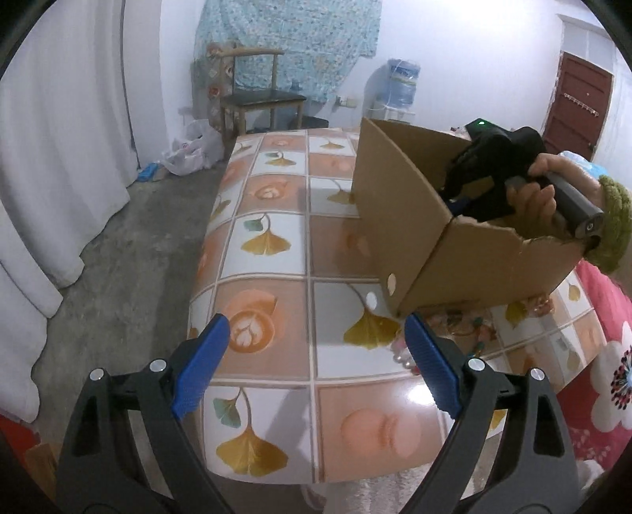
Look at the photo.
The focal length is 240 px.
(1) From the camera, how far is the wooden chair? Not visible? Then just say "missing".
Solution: 116.3 cm
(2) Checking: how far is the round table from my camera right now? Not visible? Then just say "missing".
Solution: missing
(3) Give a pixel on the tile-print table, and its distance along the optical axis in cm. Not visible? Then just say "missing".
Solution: <276, 253>, 26.7 cm
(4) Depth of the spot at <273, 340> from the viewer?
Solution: 19.7 cm
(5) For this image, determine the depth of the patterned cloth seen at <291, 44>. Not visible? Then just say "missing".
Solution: 131.3 cm
